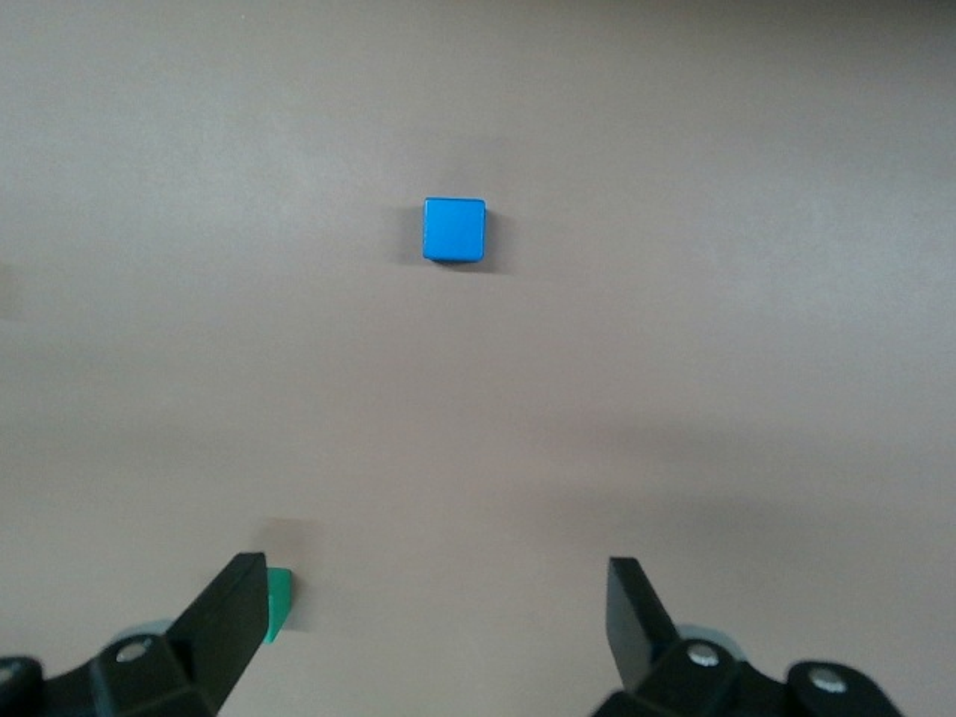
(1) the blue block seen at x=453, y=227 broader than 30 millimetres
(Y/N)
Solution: Y.
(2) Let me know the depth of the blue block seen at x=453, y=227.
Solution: Around 18.8 inches.
